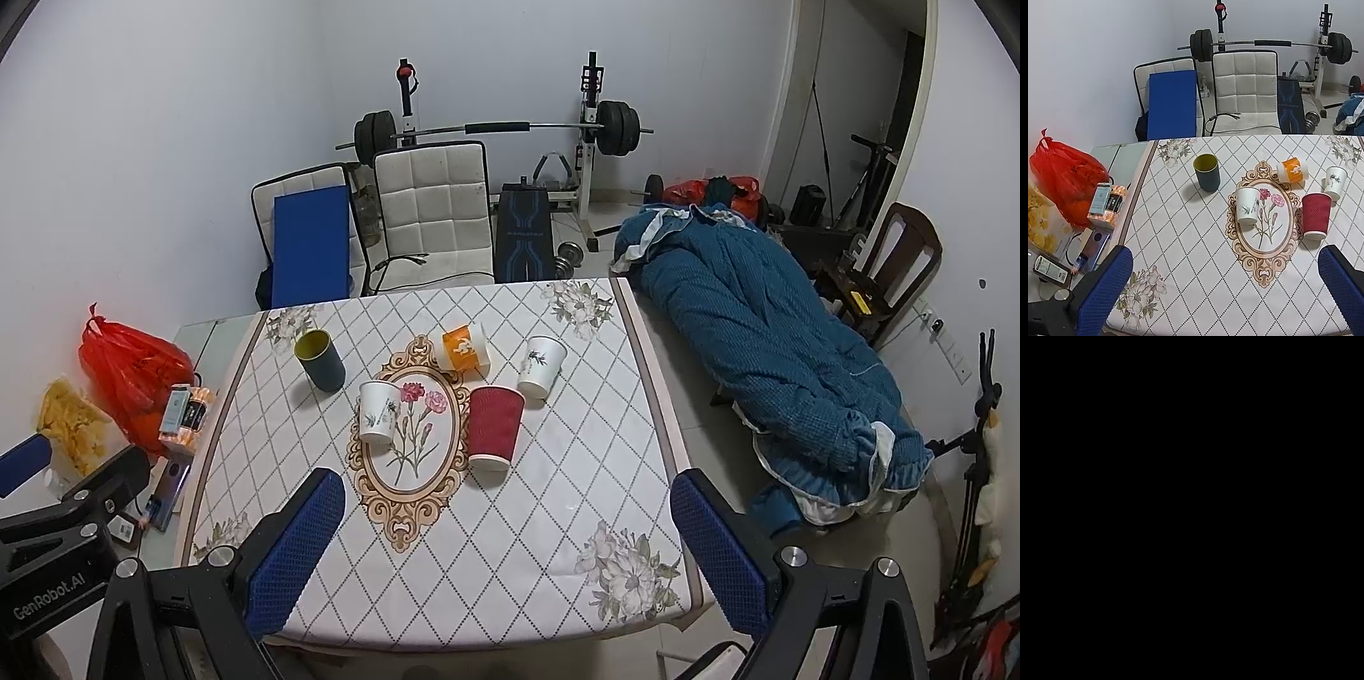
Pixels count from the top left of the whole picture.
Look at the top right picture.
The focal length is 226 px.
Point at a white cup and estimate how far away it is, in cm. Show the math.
Location: (1247, 205)
Endpoints: (1236, 207), (1259, 207)
Span in the image = 1259 - 1236 = 23 px
Actual span ≈ 6.2 cm
Distance = focal length · actual span / span in the image = 226 · 6.2 / 23 = 60.9 cm
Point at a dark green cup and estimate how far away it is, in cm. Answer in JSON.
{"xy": [1207, 172], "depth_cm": 62.4}
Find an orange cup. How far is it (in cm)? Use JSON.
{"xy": [1292, 170], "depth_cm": 64.9}
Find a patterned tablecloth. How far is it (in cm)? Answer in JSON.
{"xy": [1187, 261], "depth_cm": 57.0}
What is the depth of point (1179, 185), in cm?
73.3
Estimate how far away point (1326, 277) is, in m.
0.104
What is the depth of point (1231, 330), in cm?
44.7
